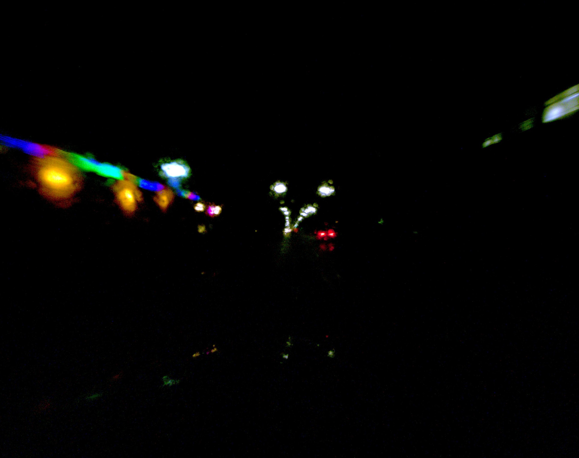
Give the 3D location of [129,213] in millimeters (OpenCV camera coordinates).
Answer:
(-10471, -1189, 13225)

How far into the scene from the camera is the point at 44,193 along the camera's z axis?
8.65 metres

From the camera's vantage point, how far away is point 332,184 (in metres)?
33.2

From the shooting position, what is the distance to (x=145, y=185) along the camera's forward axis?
14687 millimetres

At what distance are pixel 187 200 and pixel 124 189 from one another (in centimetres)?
700

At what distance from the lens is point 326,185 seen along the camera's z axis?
3333cm

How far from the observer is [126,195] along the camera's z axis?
13045mm

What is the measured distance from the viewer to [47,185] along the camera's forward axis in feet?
28.8

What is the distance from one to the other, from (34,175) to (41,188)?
0.56 m

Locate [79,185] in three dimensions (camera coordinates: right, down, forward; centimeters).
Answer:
(-1048, -227, 1009)

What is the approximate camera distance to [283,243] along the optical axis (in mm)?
24202

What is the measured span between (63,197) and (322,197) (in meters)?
59.6

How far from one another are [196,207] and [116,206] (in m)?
6.10

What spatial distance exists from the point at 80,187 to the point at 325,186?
94.7ft

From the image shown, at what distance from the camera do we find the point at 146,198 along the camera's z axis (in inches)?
595

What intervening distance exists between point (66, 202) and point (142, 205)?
507 centimetres

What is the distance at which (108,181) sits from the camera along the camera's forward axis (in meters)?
11.7

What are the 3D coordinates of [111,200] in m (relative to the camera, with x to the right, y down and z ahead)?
(-10.68, -1.86, 12.12)
